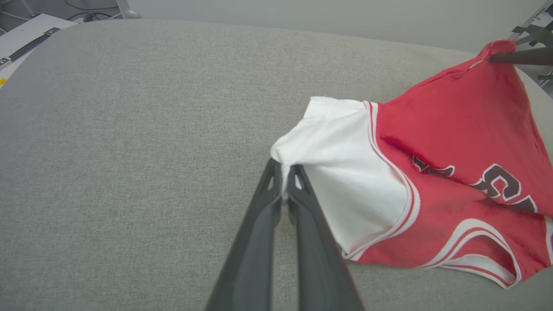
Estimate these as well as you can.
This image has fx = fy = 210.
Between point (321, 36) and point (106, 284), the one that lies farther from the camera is point (321, 36).
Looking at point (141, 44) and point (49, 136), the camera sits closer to point (49, 136).
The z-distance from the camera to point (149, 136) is 0.22 m.
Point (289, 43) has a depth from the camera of 0.35 m.
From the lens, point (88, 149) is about 0.20 m away.
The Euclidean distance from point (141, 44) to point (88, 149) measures 0.17 m.
